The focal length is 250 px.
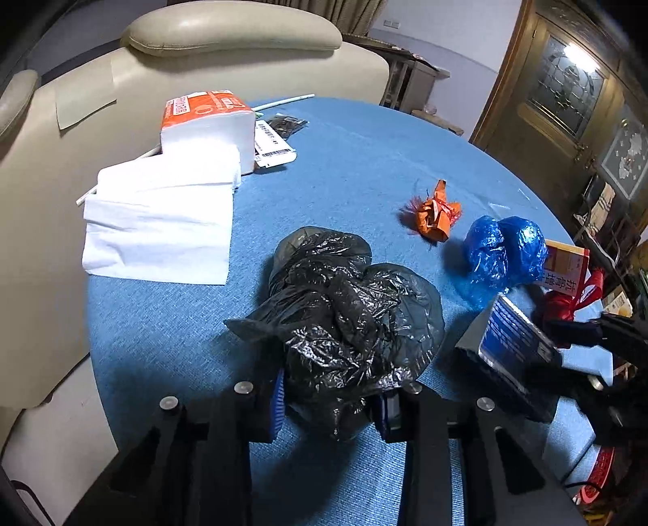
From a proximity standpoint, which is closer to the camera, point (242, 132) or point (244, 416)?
point (244, 416)

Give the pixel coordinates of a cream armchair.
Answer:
(227, 36)

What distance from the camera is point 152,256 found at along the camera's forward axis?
0.485 ft

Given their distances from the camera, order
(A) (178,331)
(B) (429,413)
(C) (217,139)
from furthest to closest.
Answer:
1. (C) (217,139)
2. (A) (178,331)
3. (B) (429,413)

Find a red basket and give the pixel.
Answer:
(599, 474)

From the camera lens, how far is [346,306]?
9.9 centimetres

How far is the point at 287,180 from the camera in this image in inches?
9.46

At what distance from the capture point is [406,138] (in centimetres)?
40.9

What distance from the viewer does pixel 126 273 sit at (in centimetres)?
14.3

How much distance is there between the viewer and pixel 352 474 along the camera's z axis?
101 millimetres

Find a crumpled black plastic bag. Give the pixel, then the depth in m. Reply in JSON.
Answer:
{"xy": [348, 323], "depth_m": 0.095}

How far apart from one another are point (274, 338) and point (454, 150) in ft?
1.851

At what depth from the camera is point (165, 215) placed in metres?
0.151

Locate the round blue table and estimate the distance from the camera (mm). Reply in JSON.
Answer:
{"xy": [357, 161], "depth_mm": 294}

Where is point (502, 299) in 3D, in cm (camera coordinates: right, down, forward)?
(11.8, 1.4, 13.2)

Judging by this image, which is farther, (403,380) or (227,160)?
(227,160)

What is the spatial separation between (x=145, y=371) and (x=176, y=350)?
2.5 cm

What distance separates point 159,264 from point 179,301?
0.113ft

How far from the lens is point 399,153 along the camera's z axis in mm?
345

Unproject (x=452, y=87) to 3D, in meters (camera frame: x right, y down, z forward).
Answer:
(1.294, -1.895, 1.679)

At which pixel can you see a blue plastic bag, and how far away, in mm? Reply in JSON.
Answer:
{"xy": [502, 251], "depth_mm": 189}

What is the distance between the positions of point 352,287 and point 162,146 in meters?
0.208

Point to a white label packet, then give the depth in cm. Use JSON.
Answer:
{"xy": [273, 147], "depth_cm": 25.5}
